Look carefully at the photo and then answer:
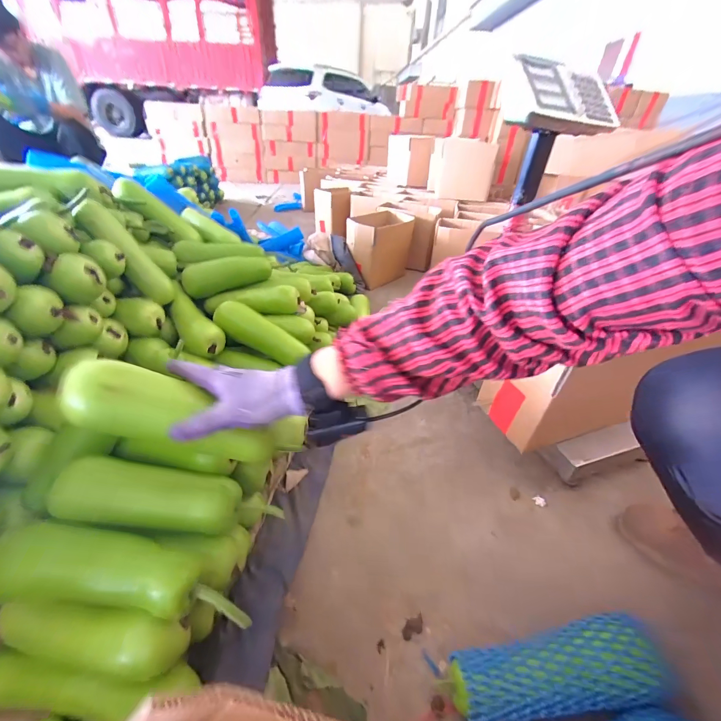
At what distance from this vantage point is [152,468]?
0.419 meters

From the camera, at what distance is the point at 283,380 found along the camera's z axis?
0.336 meters

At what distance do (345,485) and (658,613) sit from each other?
18.62 inches

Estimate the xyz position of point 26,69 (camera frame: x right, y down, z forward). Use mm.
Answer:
(-1716, -1492, 1702)

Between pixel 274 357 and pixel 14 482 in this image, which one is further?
pixel 274 357

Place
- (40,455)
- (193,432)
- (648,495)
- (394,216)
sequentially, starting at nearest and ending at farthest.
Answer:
(193,432) < (40,455) < (648,495) < (394,216)

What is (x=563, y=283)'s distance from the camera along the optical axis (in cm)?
23.7

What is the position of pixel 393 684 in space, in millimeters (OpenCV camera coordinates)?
(39, 384, 394)

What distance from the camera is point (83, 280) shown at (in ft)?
1.678

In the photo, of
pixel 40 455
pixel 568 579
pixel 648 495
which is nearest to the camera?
pixel 40 455

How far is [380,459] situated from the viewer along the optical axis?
2.126 feet

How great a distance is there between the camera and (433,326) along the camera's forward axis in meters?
0.304

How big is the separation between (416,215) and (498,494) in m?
1.062

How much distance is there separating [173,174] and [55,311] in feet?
5.908

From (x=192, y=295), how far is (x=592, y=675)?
90.0 centimetres

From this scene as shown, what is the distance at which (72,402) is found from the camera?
1.032 ft

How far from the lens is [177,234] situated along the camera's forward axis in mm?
796

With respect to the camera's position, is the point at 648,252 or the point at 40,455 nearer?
the point at 648,252

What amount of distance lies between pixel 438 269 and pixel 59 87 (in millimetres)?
2600

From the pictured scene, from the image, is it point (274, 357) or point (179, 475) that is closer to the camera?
point (179, 475)

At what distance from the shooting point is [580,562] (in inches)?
20.22

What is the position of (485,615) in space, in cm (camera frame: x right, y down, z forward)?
(17.3, 35.2, 45.9)

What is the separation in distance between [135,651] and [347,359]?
0.353 meters
